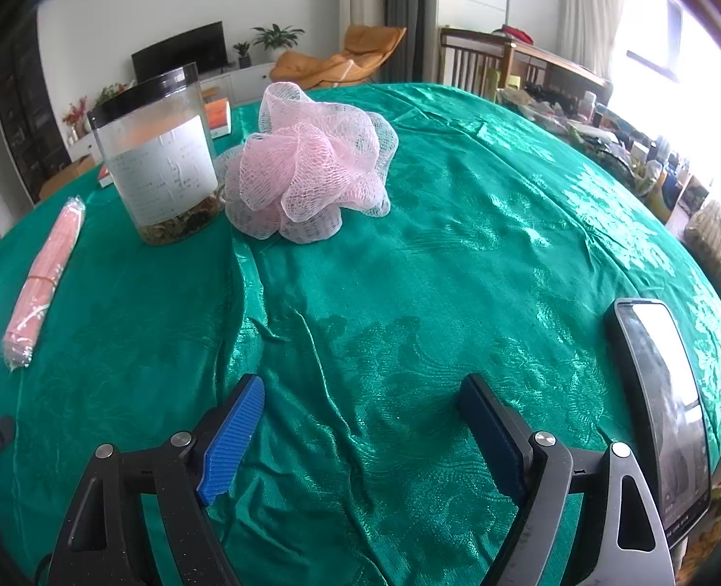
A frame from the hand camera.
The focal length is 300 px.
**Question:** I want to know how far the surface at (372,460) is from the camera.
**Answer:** 10.2 cm.

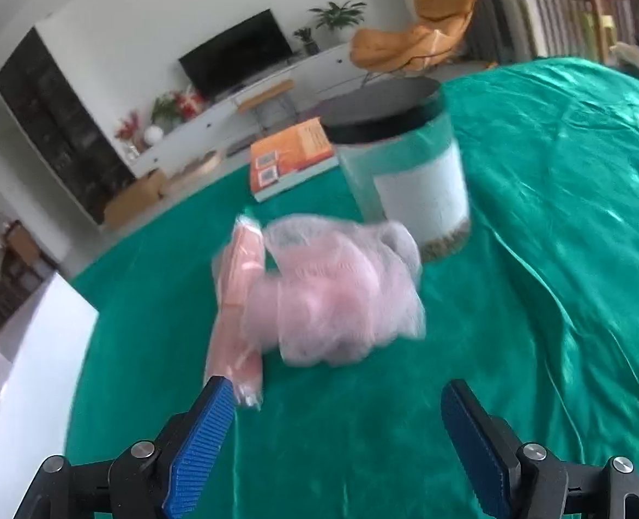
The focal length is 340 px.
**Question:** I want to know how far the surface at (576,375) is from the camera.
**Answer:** 13.9 cm.

